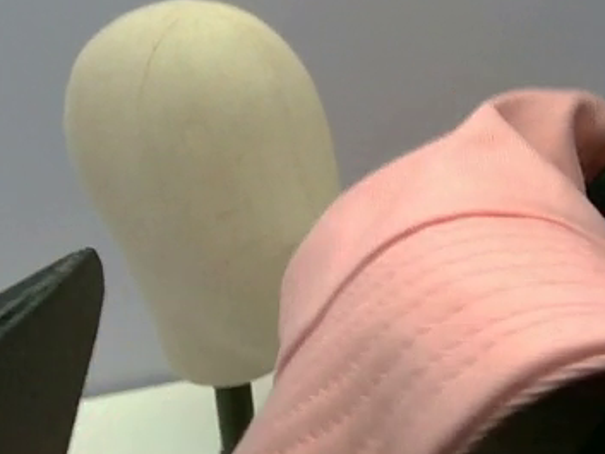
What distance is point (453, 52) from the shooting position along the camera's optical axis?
2.473 ft

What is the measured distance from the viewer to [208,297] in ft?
1.316

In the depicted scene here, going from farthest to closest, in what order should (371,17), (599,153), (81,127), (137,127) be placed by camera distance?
(371,17)
(81,127)
(137,127)
(599,153)

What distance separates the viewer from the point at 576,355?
0.243 feet

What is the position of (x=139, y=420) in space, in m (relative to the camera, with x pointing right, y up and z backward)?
(-0.178, -0.211, -0.745)

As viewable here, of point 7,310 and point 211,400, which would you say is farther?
point 211,400

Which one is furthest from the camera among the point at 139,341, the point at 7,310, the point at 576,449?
the point at 139,341

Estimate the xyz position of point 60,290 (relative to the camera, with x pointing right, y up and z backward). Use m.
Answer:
(-0.044, -0.011, -0.121)

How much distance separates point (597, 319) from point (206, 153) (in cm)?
30.5

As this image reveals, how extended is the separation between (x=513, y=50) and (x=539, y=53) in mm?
35

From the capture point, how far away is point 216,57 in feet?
1.203

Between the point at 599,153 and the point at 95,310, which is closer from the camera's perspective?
the point at 95,310

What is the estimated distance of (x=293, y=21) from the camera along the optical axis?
696 millimetres

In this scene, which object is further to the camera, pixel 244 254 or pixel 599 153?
pixel 244 254

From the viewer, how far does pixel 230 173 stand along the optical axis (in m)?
0.368

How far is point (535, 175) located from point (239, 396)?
0.407 m

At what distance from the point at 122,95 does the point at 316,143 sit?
4.53 inches

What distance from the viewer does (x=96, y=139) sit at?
0.391 m

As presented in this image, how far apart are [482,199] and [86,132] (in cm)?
32.6

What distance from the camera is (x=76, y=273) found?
0.426 feet

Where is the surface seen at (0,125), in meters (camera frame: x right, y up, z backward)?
(-0.301, 0.101, -0.658)

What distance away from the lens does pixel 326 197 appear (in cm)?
40.1

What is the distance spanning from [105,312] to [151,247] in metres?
0.389
